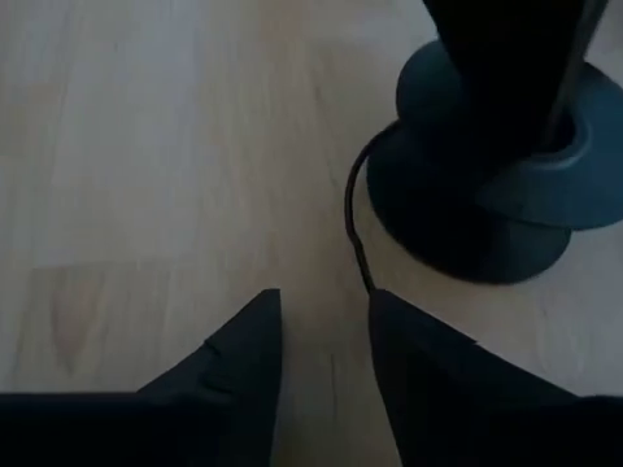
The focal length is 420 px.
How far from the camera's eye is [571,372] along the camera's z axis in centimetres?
11.6

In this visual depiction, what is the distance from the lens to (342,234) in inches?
4.99

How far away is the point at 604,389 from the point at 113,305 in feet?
0.429

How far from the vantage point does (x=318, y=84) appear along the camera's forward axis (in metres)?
0.157

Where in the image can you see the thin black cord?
[348,208]

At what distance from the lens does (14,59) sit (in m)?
0.144

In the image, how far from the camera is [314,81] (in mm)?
157

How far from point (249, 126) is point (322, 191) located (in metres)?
0.035

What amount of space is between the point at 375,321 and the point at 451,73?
66 mm

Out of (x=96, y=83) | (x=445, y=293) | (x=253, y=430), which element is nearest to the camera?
(x=253, y=430)

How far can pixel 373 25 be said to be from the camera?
0.584 feet

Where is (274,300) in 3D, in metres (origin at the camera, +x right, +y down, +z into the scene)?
(-0.009, 0.015, 0.097)

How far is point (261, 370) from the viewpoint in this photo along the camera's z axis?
0.071 metres

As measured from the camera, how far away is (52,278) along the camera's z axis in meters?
0.108

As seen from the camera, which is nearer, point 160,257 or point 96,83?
point 160,257

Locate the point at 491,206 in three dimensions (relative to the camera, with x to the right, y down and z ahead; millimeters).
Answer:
(41, -6, 98)

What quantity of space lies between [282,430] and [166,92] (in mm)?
115

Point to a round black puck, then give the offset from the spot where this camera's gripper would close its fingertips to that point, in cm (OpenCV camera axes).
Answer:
(478, 195), offset (3.4, -2.8, -1.1)

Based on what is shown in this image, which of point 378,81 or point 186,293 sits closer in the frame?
point 186,293
